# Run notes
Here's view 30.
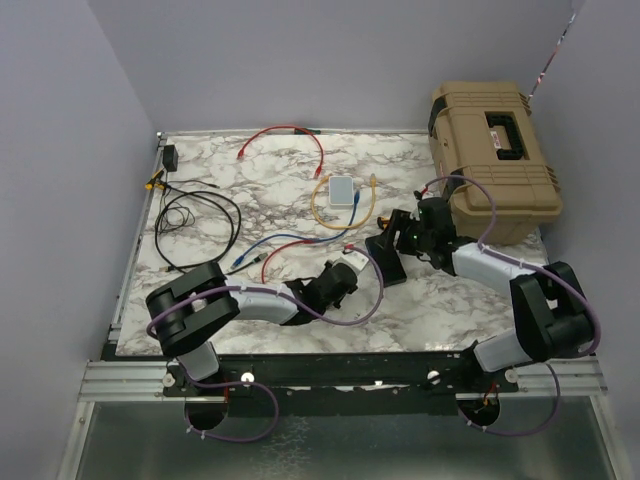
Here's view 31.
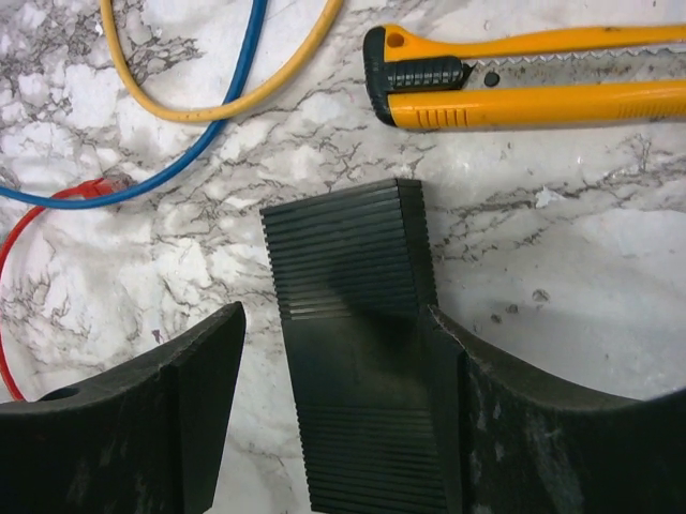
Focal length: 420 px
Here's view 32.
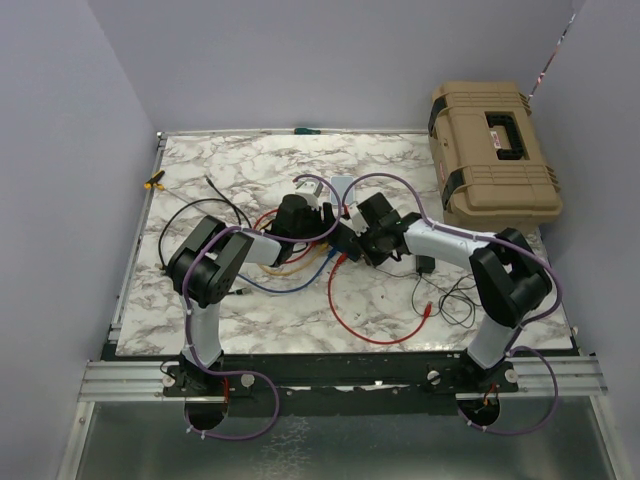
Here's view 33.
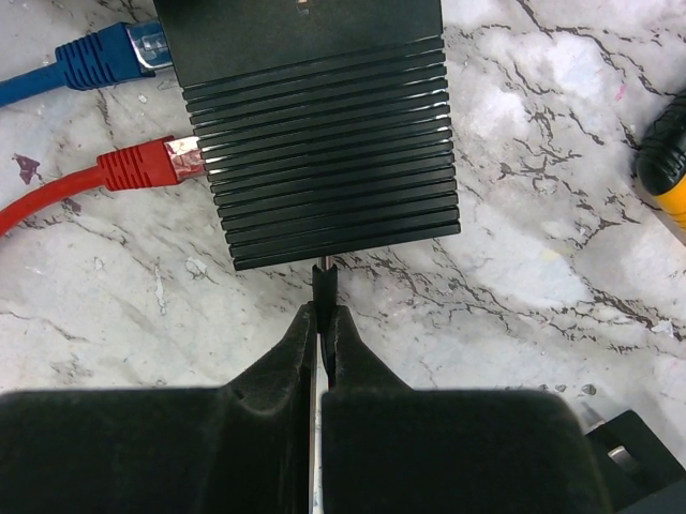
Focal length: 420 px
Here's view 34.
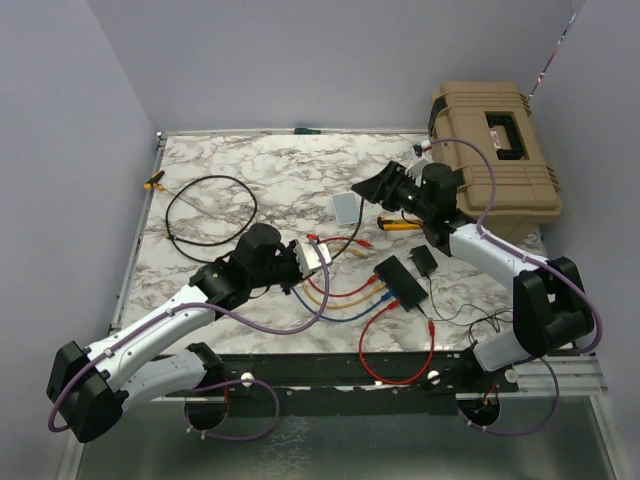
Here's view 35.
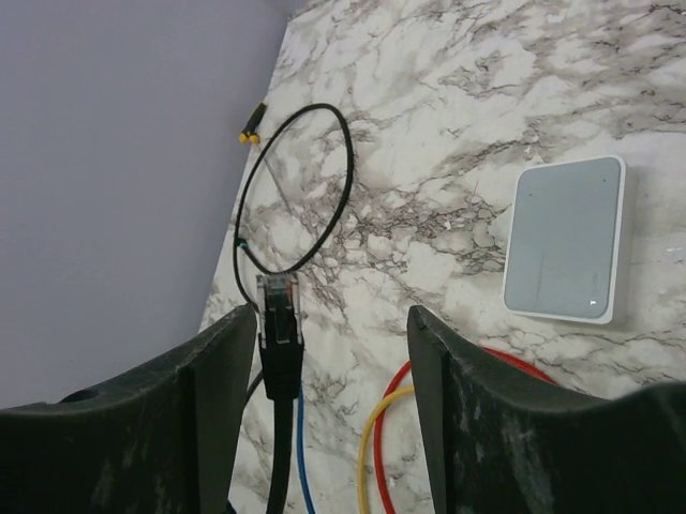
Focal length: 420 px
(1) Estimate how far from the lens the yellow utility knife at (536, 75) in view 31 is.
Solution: 0.142 m.
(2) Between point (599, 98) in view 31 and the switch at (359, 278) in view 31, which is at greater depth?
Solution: The switch at (359, 278) in view 31.
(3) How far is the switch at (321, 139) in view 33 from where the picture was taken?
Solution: 0.113 m.
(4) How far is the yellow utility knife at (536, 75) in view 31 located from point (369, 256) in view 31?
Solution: 0.086 m.
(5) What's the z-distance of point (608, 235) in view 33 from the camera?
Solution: 0.146 m.
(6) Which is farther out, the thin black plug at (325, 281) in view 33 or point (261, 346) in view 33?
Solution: Point (261, 346) in view 33.
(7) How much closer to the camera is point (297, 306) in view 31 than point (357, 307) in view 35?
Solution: 0.248 m.
